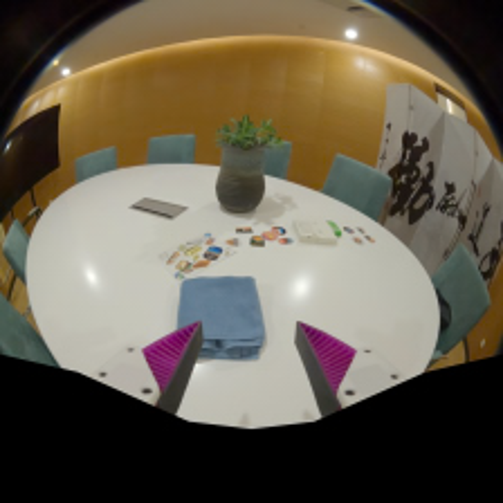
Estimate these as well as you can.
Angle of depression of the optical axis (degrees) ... 39
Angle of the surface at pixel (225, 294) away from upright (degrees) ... 82
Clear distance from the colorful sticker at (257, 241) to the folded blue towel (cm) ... 20.2
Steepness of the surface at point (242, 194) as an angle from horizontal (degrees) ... 85
